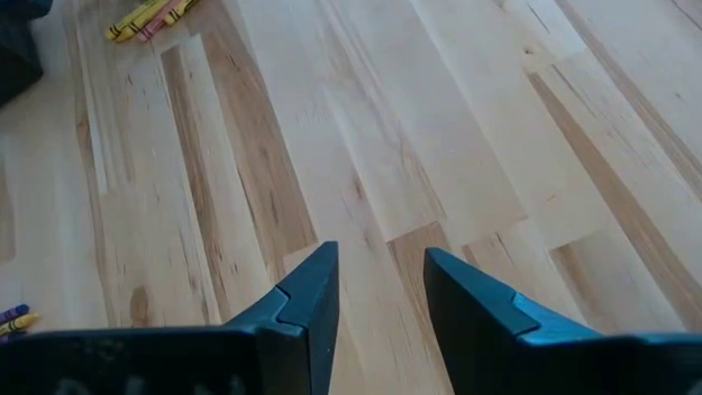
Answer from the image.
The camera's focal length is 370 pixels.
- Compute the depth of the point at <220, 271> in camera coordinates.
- It's 10.8 in away.
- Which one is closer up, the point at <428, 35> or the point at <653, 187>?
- The closer one is the point at <653, 187>.
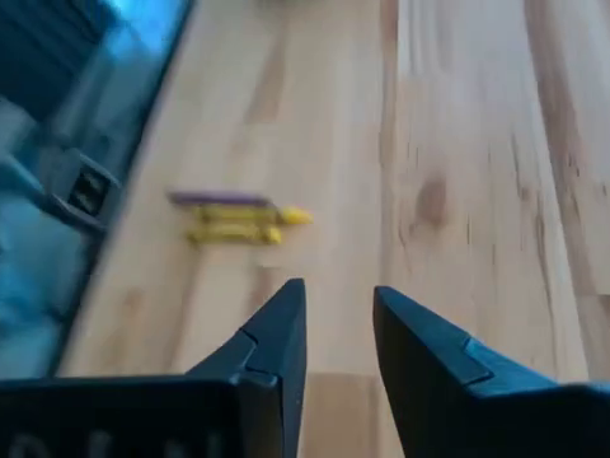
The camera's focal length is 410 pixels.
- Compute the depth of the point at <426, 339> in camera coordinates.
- It's 2.9 in away.
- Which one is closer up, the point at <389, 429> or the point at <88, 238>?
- The closer one is the point at <389, 429>.
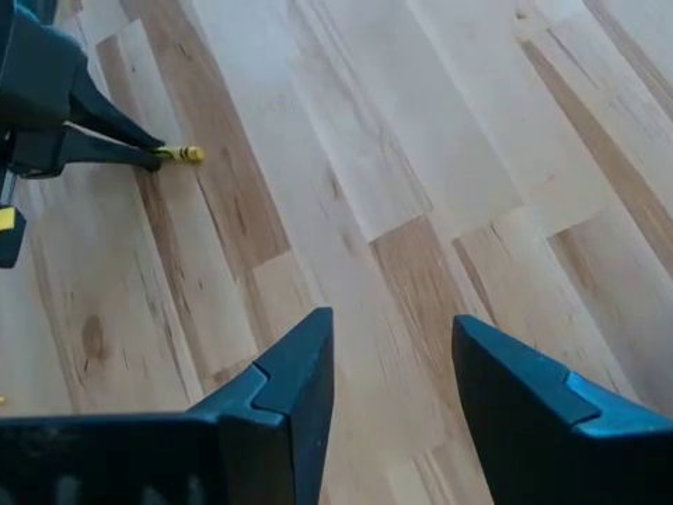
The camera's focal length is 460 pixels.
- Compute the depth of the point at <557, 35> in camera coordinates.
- It's 10.3 in away.
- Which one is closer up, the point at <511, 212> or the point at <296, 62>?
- The closer one is the point at <511, 212>.
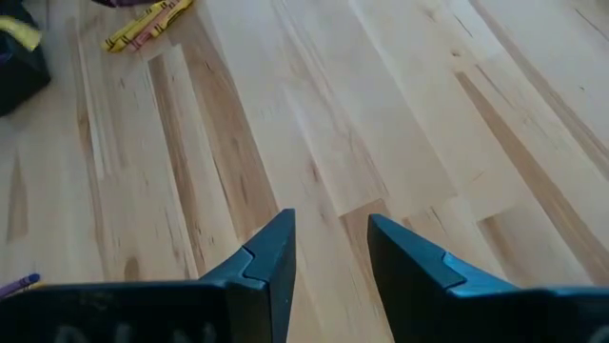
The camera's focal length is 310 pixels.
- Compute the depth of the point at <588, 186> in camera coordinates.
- It's 8.2 in away.
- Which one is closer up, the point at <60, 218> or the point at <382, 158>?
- The closer one is the point at <382, 158>.
